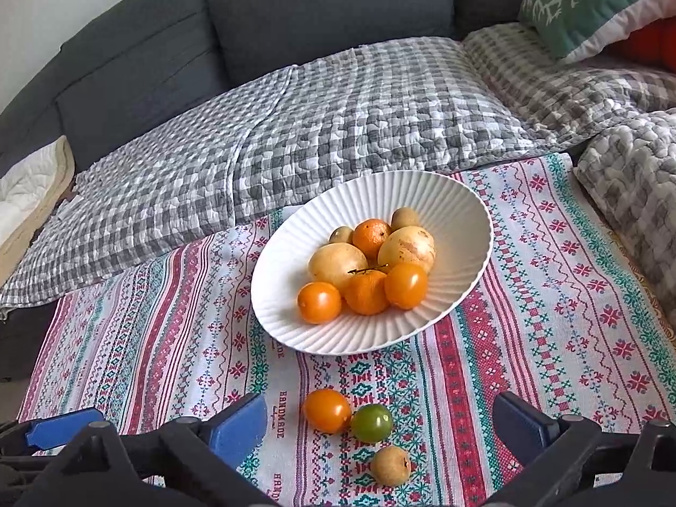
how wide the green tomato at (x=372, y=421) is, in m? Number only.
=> 0.028
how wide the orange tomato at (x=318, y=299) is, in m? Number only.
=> 0.033
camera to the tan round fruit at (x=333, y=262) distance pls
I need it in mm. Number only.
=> 321
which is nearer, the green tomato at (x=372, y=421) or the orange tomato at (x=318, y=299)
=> green tomato
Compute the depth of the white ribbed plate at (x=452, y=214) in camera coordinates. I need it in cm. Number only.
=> 33.9
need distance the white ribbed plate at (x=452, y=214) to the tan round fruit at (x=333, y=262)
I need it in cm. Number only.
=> 11.2
